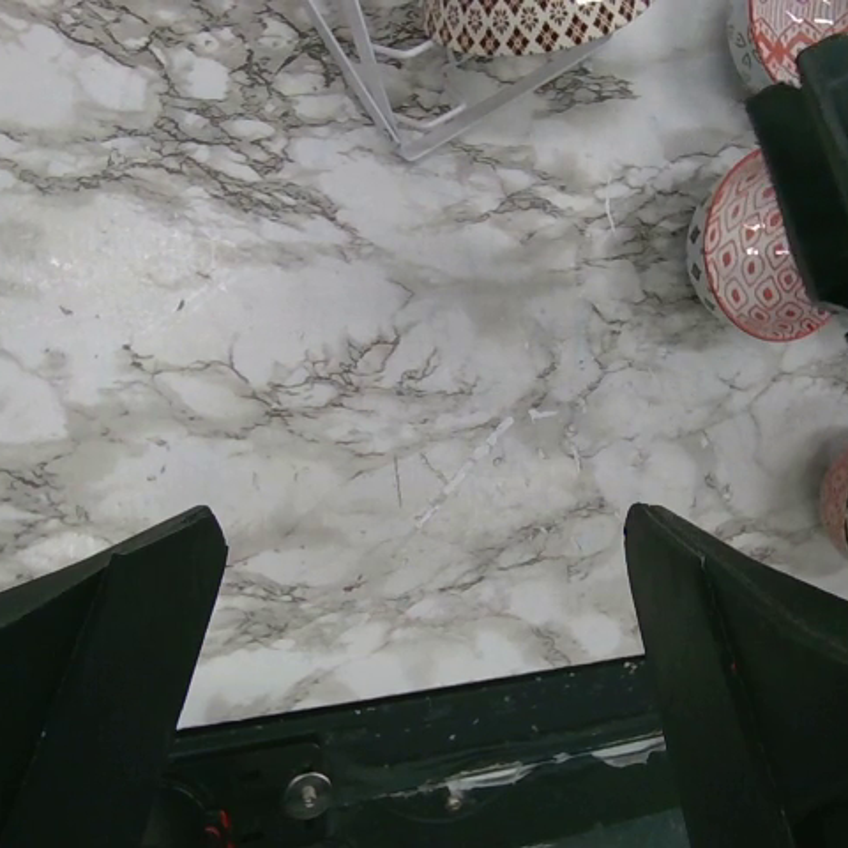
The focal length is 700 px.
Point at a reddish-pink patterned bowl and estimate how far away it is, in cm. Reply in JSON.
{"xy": [742, 272], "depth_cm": 42.4}
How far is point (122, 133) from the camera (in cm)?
34.9
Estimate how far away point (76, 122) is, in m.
0.342
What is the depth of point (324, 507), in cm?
40.8
